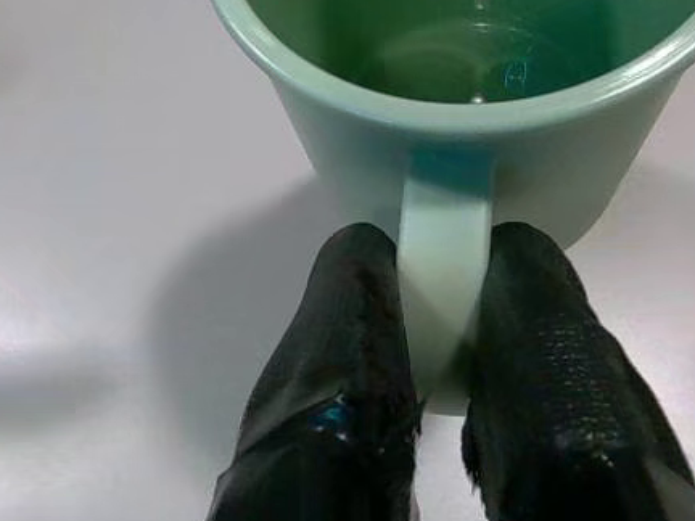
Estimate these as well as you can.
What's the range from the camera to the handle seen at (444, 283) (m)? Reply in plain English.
The handle seen at (444, 283) appears at a camera distance of 0.081m.
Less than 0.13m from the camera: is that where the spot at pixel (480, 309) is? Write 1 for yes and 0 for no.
1
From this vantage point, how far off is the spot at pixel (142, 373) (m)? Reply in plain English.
The spot at pixel (142, 373) lies at roughly 0.197m from the camera.
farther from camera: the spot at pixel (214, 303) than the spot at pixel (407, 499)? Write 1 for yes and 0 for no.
1
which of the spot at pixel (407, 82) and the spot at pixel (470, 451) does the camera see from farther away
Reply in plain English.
Comparing the spot at pixel (470, 451) and the spot at pixel (407, 82), the more distant object is the spot at pixel (407, 82).
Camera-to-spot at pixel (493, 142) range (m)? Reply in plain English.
Along the camera's viewing axis, the spot at pixel (493, 142) is 0.079m out.
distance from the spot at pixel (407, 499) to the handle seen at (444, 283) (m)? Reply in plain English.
The distance of the spot at pixel (407, 499) from the handle seen at (444, 283) is about 0.025m.
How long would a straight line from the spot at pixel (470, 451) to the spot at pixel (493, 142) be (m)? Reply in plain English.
As the crow flies, the spot at pixel (470, 451) to the spot at pixel (493, 142) is 0.037m.
